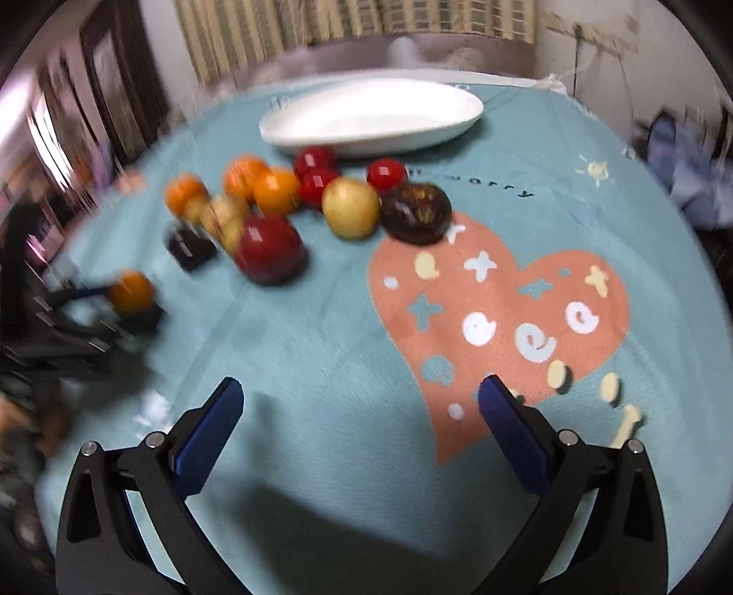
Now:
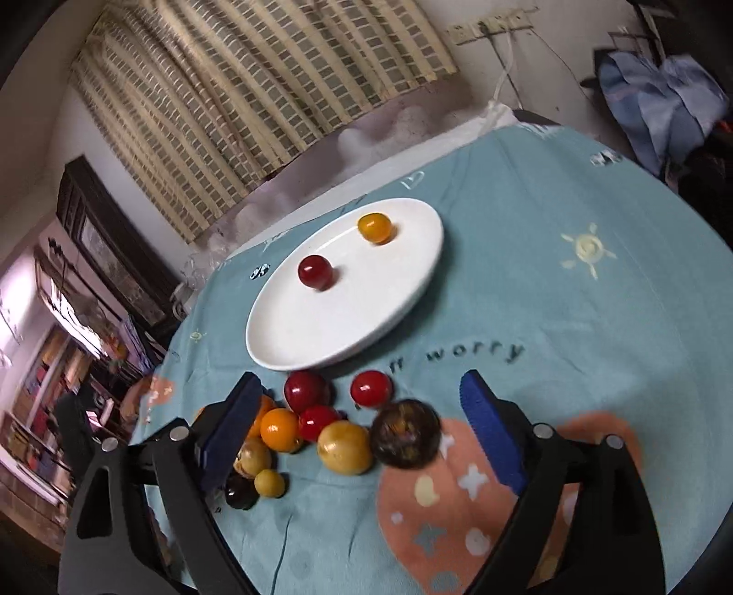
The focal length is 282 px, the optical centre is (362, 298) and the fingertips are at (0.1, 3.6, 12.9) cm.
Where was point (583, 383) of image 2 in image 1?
[581, 232]
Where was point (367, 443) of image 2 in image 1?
[378, 206]
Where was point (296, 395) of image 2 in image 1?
[307, 162]
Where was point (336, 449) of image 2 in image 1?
[351, 192]
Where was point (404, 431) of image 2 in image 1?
[423, 200]
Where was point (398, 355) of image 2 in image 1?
[417, 168]
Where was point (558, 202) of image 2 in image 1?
[581, 143]
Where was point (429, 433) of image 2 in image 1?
[442, 215]
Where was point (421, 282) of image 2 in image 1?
[453, 126]
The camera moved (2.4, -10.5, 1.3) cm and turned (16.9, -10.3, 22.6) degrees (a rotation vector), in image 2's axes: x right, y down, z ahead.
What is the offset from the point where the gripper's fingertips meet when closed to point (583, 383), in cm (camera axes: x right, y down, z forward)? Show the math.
Match in image 1: (581, 232)
Lens distortion: too large to triangulate
Estimated depth ≈ 11.3 cm
Right of the camera ≈ 12.0 cm
Down from the camera ≈ 4.6 cm
From the fingertips = (right, down, depth) - fingertips = (12.0, 4.6, 11.3) - (0.1, 3.6, 12.9) = (11.9, 1.0, -1.6) cm
Between the fingers? no
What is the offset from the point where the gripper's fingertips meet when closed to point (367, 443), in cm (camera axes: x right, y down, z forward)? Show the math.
Match in image 1: (378, 206)
Lens distortion: too large to triangulate
Estimated depth ≈ 16.0 cm
Right of the camera ≈ 0.3 cm
Down from the camera ≈ 9.1 cm
From the fingertips = (right, down, depth) - fingertips = (0.3, 9.1, 16.0) - (0.1, 3.6, 12.9) = (0.2, 5.5, 3.1) cm
Between the fingers? no
